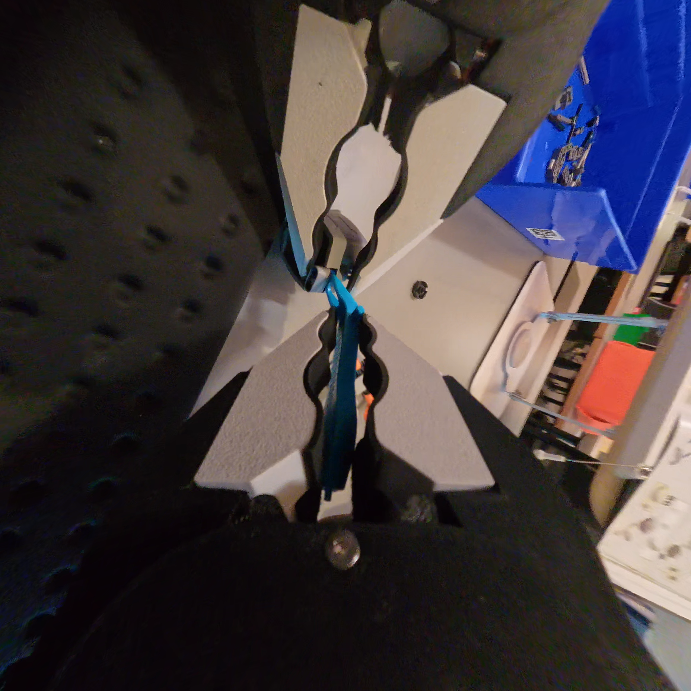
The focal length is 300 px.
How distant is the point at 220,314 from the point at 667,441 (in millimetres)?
428

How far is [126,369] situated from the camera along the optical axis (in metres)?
0.125

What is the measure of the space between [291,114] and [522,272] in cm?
39.1

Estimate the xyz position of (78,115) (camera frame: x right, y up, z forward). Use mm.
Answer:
(-86, 74, 96)

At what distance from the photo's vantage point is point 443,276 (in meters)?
0.288

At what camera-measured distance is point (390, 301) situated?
0.817 ft

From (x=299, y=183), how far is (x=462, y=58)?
6.4 centimetres

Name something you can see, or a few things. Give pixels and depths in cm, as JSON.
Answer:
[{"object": "blue bin", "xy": [568, 213], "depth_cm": 24.4}]

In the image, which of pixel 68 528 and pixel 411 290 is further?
pixel 411 290

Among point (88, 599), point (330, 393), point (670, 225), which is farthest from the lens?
point (670, 225)

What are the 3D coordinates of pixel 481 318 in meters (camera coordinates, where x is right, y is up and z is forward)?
(0.165, 0.032, 0.363)

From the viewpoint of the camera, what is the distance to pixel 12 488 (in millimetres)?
113

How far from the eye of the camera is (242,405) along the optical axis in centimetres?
8.2

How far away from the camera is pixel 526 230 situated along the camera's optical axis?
339mm

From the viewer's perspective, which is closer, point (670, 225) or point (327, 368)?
point (327, 368)

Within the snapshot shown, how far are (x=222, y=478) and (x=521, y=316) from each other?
1.532ft

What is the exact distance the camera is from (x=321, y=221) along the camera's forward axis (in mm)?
133

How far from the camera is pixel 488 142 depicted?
101 mm
